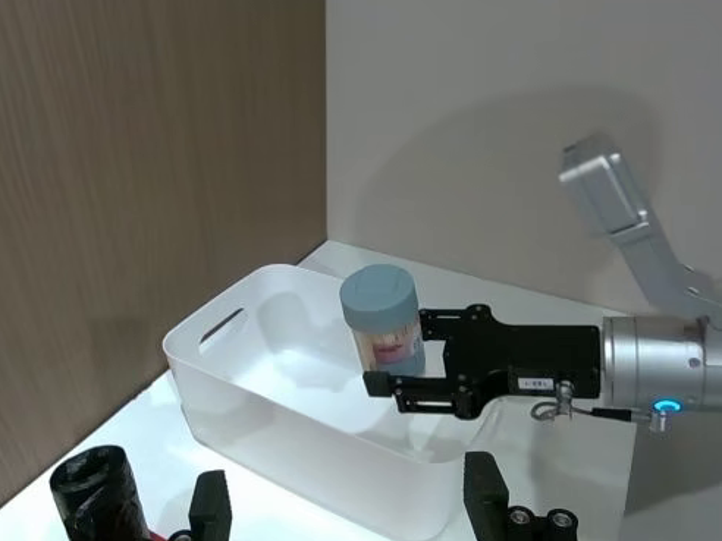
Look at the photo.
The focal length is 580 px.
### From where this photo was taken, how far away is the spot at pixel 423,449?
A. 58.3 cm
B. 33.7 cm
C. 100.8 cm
A

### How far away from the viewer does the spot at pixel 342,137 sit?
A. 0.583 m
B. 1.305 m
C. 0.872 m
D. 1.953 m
C

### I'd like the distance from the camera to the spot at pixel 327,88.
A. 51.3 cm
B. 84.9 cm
B

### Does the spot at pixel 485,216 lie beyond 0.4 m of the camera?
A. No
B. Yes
B

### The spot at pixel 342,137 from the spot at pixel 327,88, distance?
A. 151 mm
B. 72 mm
B

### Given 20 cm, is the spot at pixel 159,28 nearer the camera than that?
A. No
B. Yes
A

